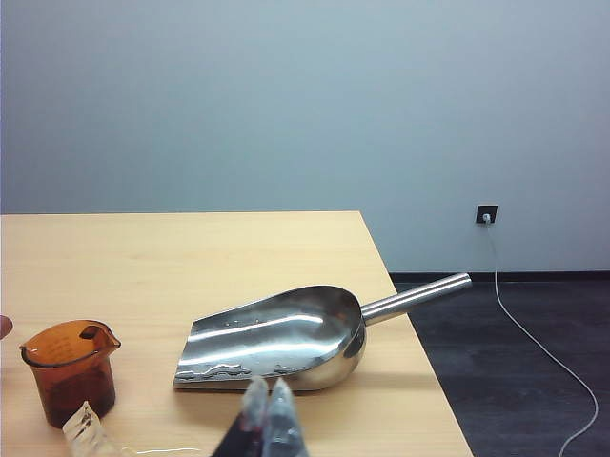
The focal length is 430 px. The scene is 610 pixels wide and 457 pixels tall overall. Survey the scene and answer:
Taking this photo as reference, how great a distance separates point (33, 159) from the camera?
1699 mm

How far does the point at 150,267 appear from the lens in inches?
22.73

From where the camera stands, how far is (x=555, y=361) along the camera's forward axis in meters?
1.603

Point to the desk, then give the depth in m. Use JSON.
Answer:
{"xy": [192, 258], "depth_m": 0.604}

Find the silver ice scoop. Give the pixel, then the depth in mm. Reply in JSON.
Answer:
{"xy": [277, 337], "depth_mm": 406}

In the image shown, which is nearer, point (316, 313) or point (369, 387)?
point (369, 387)

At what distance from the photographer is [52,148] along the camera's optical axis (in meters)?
1.686

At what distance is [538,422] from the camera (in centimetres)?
133.1

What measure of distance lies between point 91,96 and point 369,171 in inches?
44.33

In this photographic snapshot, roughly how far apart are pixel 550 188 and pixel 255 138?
1.340m

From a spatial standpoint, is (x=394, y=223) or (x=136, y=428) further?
(x=394, y=223)

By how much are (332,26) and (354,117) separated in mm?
349

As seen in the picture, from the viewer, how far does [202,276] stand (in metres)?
0.555

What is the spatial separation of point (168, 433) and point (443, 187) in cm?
179.1

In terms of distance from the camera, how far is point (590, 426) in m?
1.313

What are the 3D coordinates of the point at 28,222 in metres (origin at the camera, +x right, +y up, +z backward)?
(-0.477, 0.008, -0.735)

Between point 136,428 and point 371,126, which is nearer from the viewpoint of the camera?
point 136,428

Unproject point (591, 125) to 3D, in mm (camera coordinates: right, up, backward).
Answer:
(1214, 441, -1881)

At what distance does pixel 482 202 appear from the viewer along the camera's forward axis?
1.978 meters
